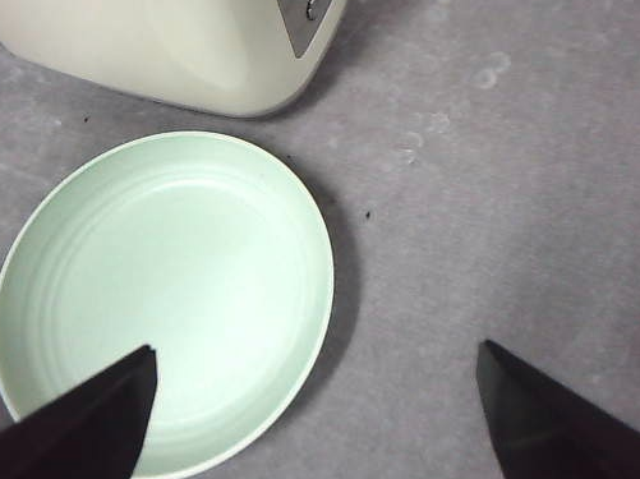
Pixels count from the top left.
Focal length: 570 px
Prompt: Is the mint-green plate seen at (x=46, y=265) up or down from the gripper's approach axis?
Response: Down.

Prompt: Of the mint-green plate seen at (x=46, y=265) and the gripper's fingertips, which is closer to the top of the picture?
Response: The mint-green plate seen at (x=46, y=265).

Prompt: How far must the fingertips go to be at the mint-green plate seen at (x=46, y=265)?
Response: About 28.5 centimeters.

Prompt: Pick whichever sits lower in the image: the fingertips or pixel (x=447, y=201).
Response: The fingertips.

